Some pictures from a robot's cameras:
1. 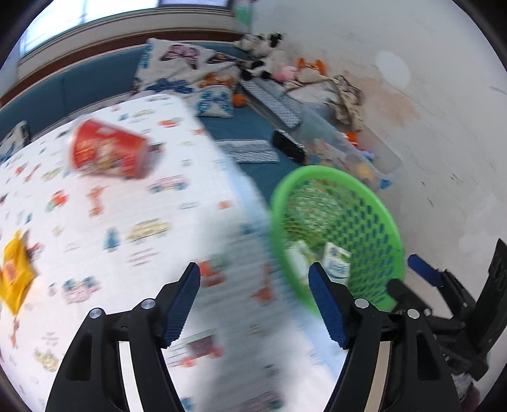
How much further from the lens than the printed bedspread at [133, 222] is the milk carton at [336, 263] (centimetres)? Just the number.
17.2

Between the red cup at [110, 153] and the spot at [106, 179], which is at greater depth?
spot at [106, 179]

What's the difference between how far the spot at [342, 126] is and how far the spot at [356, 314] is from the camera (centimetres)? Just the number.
74.3

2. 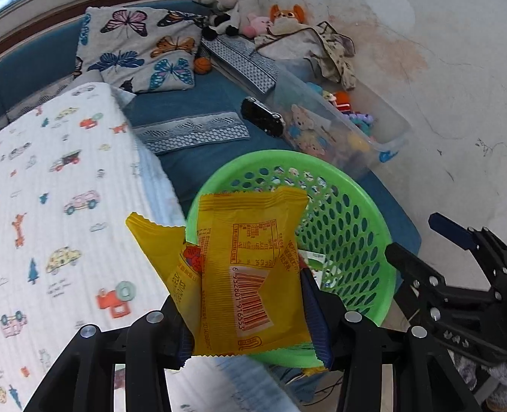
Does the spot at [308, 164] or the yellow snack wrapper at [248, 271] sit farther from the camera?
spot at [308, 164]

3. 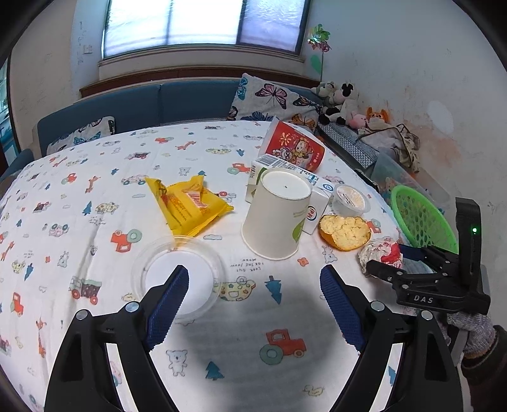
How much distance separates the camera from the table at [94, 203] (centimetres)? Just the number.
24.0

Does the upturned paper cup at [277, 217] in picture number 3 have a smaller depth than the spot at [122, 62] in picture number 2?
Yes.

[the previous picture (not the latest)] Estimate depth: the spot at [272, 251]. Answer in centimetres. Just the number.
11.0

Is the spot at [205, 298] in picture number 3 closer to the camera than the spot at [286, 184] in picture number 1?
Yes.

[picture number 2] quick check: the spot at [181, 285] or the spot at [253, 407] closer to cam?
spot at [181, 285]

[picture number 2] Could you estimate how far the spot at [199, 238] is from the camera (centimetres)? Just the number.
11.7

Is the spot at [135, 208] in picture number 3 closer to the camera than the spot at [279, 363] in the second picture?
No.

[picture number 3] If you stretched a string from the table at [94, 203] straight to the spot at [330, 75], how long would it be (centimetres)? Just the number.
179.2

